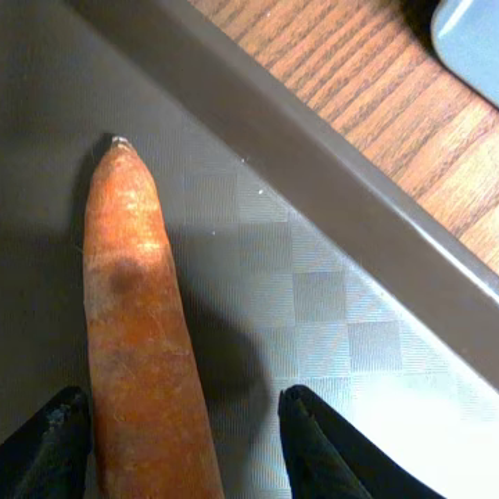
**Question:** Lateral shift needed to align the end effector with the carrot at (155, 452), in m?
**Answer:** 0.004m to the left.

